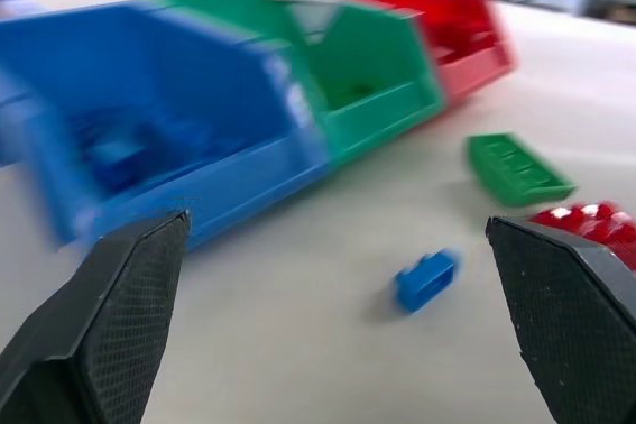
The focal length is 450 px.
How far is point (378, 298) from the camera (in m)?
0.198
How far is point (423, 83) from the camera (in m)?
0.293
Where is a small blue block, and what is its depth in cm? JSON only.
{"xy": [420, 284], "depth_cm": 18.3}
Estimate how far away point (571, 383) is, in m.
0.071
